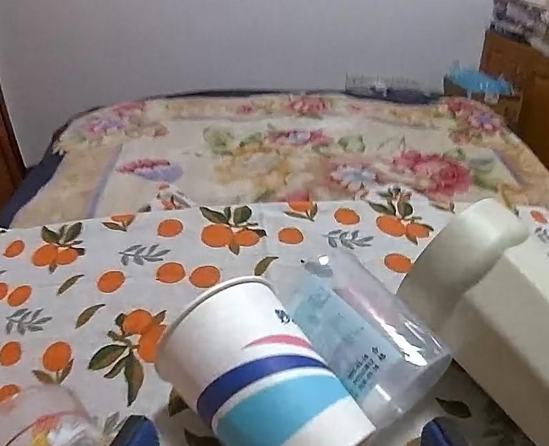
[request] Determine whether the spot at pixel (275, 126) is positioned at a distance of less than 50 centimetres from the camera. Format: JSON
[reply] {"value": false}
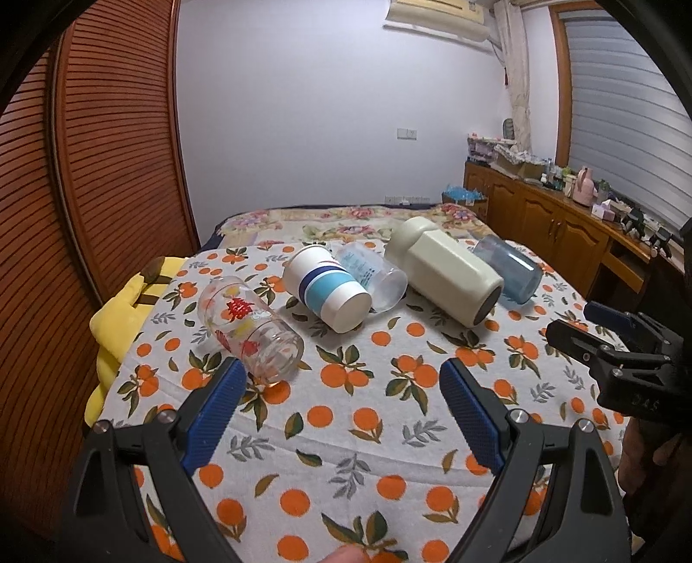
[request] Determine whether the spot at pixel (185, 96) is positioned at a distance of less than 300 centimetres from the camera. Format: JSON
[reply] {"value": true}
